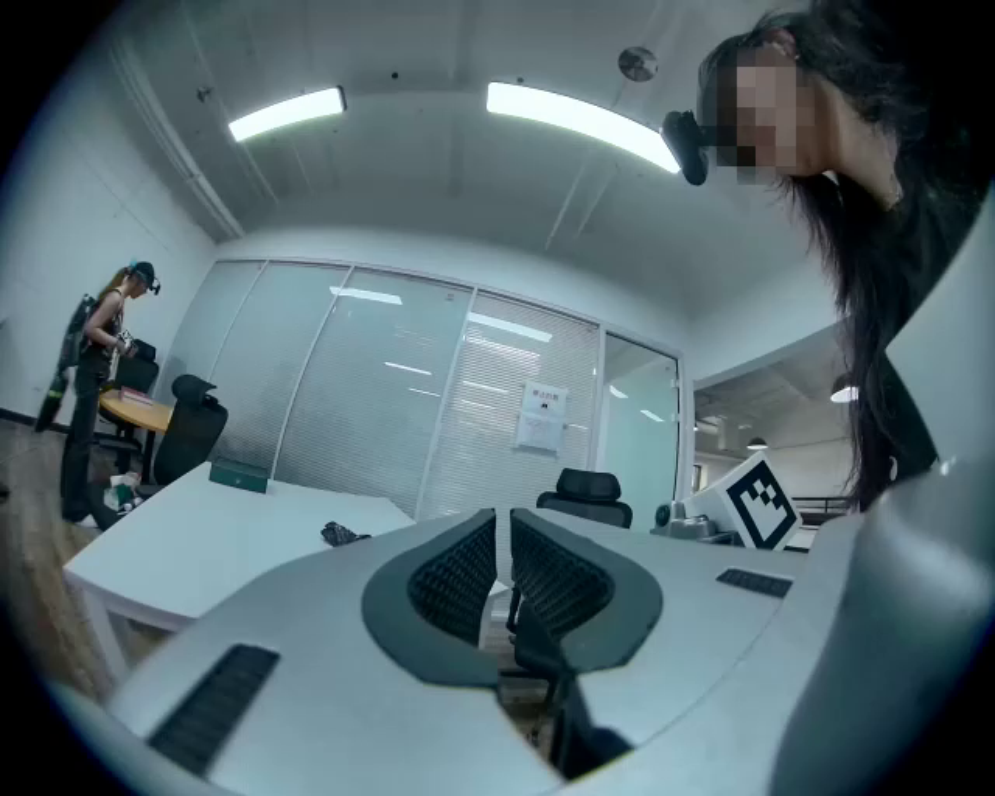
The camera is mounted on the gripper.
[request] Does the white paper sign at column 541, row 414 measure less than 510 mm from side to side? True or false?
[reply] true
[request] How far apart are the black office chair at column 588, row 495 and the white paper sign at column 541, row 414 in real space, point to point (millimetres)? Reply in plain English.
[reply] The distance from the black office chair at column 588, row 495 to the white paper sign at column 541, row 414 is 626 mm.
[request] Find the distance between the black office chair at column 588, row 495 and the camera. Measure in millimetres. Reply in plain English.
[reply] The distance from the camera to the black office chair at column 588, row 495 is 1171 mm.
